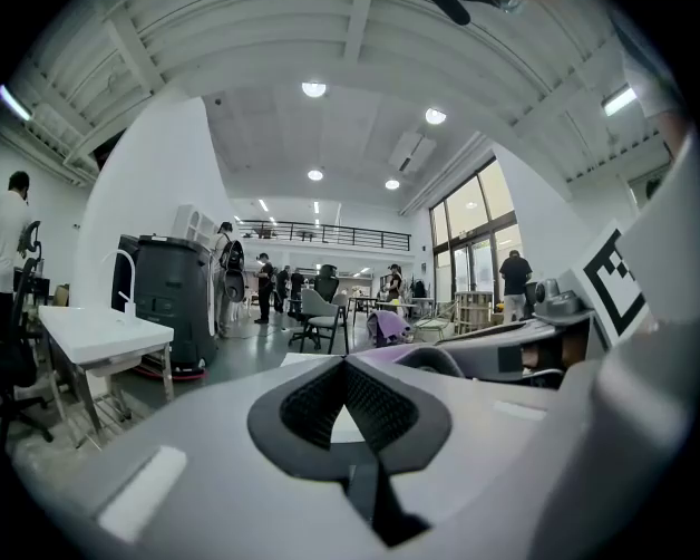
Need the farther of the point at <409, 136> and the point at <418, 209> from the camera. the point at <418, 209>
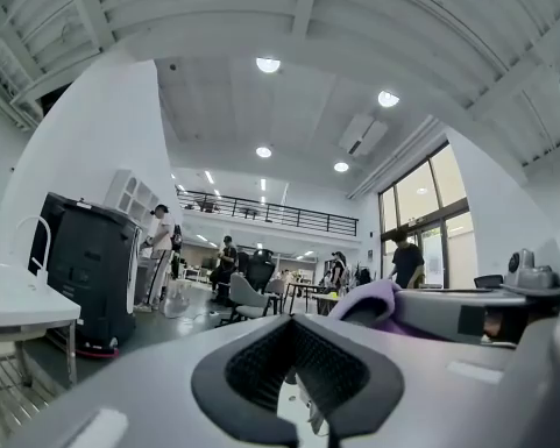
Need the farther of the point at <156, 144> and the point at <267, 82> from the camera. the point at <267, 82>
